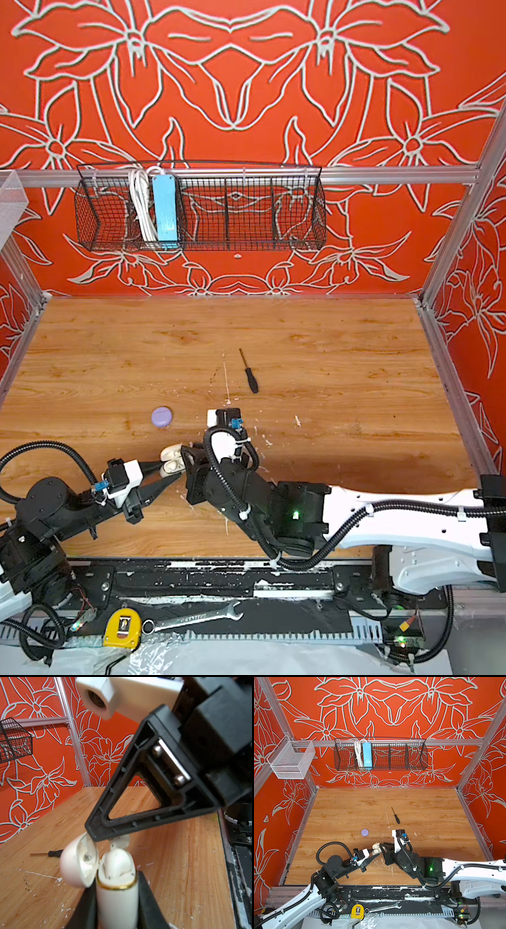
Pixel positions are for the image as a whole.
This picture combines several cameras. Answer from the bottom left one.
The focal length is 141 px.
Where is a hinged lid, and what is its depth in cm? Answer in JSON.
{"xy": [79, 866], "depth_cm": 6.8}
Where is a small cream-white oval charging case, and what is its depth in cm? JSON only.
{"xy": [116, 908], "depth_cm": 6.3}
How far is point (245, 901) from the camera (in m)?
0.23
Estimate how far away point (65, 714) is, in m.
0.83
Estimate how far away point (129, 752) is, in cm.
9.0
